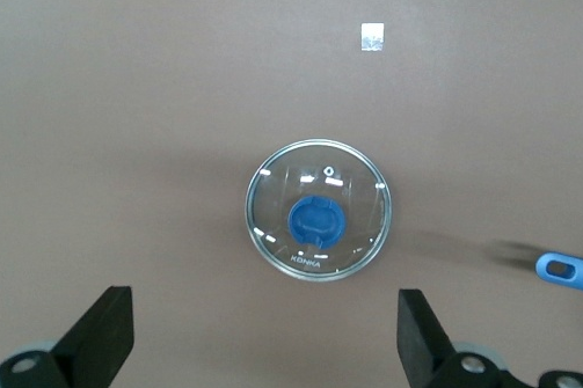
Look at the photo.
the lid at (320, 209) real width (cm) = 17.0
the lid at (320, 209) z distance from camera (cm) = 50.4
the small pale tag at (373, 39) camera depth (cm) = 50.8
